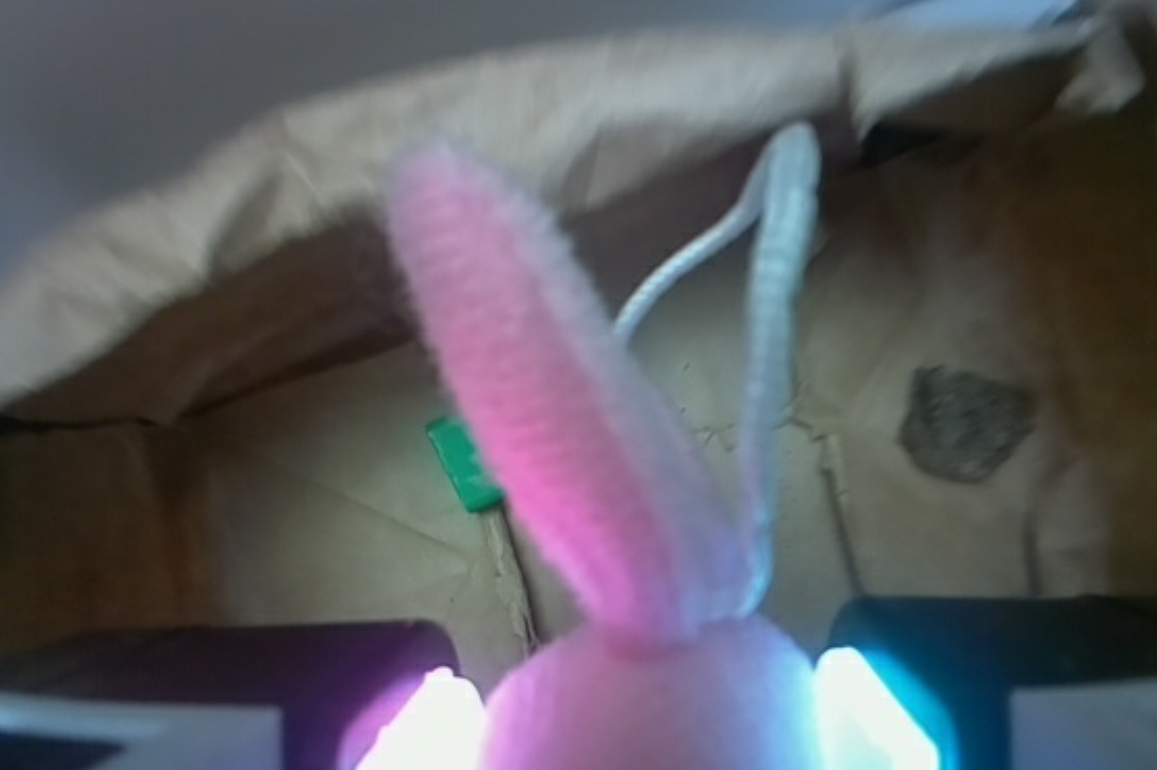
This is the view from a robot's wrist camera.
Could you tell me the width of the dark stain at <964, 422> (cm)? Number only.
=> 3.4
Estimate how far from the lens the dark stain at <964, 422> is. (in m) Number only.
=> 0.192
